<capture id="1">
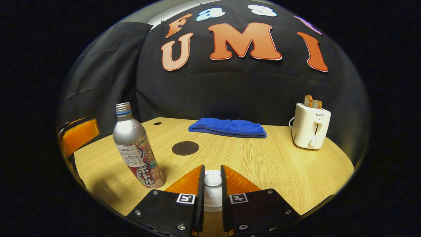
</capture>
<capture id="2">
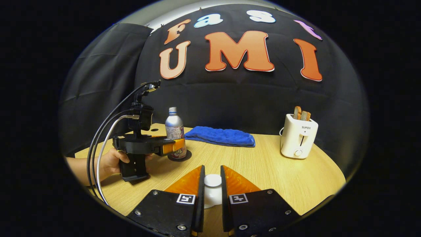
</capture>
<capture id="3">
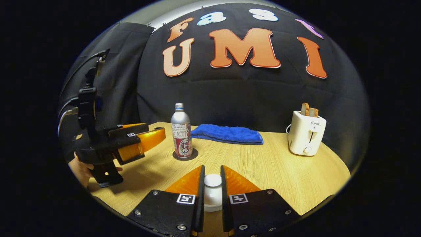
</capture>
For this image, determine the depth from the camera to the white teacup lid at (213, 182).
11.1 cm
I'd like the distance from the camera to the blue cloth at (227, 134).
48.3 cm
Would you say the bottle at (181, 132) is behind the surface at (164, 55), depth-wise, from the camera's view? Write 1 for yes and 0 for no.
0
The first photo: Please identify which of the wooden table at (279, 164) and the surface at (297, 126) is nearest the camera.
the wooden table at (279, 164)
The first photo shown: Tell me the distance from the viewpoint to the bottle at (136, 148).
12.5 cm
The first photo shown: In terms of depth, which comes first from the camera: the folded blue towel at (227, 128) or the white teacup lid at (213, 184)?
the white teacup lid
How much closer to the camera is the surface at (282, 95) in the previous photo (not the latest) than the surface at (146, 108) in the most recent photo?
41.2 cm
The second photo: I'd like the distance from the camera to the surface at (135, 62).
71.4 cm
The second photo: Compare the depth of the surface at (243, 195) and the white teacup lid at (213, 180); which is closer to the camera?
the surface at (243, 195)
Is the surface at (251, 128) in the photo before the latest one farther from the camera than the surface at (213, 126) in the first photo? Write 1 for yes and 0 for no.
1
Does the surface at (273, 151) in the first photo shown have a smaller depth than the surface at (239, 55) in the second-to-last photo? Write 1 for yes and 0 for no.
1
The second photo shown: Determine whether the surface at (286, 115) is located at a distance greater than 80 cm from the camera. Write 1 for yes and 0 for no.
0
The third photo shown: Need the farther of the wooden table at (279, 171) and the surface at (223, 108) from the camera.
the surface at (223, 108)
